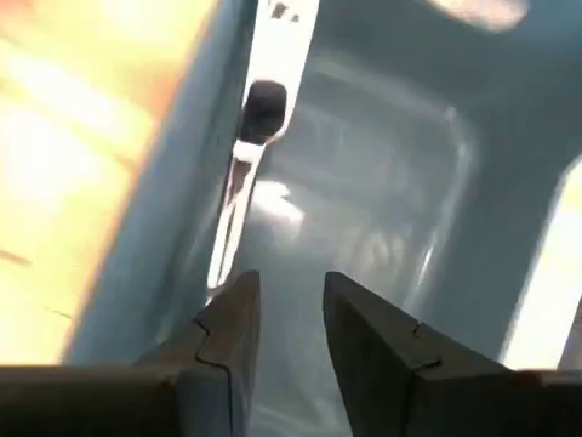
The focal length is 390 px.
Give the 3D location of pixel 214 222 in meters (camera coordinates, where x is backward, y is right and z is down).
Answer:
(-0.187, -0.037, 0.002)

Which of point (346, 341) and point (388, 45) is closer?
point (346, 341)

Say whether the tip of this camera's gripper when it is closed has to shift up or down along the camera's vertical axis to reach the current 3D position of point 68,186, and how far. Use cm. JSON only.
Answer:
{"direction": "up", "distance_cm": 3.3}

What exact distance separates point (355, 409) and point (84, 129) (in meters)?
0.15

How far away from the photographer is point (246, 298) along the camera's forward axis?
0.09 meters

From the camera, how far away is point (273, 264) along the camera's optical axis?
0.658 feet

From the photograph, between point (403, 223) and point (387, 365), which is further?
point (403, 223)

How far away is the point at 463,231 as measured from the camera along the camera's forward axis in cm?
24.8

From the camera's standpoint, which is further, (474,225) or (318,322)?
(474,225)

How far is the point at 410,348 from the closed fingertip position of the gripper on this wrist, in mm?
48

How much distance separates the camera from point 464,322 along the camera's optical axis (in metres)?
0.25

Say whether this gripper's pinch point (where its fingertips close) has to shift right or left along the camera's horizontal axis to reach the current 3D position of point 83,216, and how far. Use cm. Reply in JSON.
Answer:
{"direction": "left", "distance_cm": 9.1}

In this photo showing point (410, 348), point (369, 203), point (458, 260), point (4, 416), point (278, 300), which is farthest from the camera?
point (458, 260)

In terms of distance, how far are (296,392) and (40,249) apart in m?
0.14

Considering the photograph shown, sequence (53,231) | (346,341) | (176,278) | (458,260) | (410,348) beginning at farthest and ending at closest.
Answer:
1. (458,260)
2. (176,278)
3. (53,231)
4. (346,341)
5. (410,348)

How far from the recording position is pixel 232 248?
0.621 ft

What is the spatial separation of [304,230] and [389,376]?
0.14 m

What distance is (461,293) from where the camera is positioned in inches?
9.68

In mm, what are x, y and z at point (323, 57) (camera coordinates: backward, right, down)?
(-206, 16, -83)

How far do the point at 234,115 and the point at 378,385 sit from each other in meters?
0.15

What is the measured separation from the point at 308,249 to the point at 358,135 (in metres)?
0.07

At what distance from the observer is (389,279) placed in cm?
22.9

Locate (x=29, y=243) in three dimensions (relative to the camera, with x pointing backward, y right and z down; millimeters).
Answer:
(-155, -109, 10)

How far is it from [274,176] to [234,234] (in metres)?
0.04

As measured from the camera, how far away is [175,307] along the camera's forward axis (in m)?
0.18

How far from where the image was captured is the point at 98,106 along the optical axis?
16.5cm

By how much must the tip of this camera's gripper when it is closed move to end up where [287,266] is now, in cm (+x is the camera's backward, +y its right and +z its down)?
(-9.4, -0.3, 0.6)
